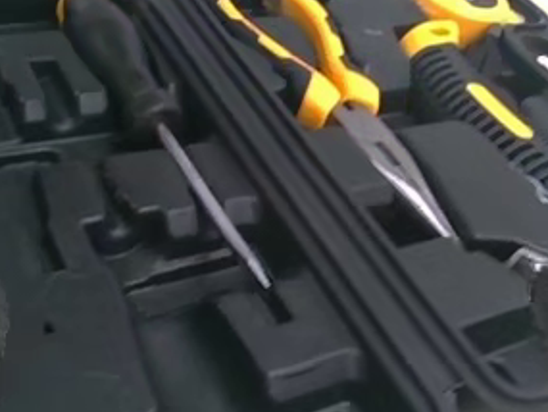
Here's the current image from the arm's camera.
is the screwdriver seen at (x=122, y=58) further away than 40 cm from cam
No.
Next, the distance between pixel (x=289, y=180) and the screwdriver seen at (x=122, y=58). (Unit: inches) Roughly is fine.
My estimate is 3 in.
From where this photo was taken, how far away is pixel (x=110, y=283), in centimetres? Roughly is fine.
I'd estimate 20 cm.
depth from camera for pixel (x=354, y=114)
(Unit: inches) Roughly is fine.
11 in, roughly.
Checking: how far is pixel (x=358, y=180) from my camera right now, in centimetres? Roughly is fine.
Its depth is about 25 cm.
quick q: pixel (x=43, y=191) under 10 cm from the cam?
No.
